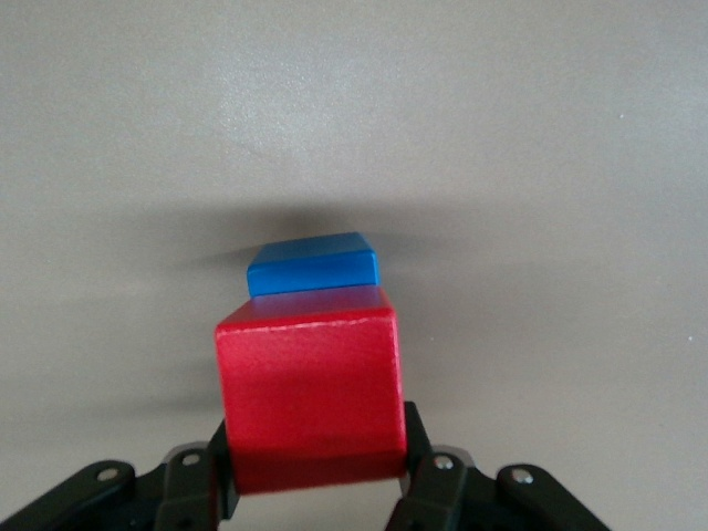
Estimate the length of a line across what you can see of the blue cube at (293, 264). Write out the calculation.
Real size ≈ 4.8 cm
Edge pixels: (248, 269), (375, 257)
Size in pixels = √((375 − 248)² + (269 − 257)²) = 128 px
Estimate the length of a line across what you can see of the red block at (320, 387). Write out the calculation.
Real size ≈ 5.0 cm
Edge pixels: (224, 398), (400, 379)
Size in pixels = √((400 − 224)² + (398 − 379)²) = 177 px
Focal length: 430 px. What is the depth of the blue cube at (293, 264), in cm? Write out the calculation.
Distance from the camera = focal length × real size / size in pixels = 430 × 4.8 / 128 = 16.1 cm
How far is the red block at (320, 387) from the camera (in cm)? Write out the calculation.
Distance from the camera = focal length × real size / size in pixels = 430 × 5.0 / 177 = 12.1 cm
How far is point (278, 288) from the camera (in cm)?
15.9
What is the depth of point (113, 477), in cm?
10.6
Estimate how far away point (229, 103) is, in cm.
18.9
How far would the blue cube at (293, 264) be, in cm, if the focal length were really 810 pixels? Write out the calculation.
Distance from the camera = focal length × real size / size in pixels = 810 × 4.8 / 128 = 30.4 cm
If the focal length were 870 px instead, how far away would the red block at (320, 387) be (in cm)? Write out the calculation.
Distance from the camera = focal length × real size / size in pixels = 870 × 5.0 / 177 = 24.6 cm
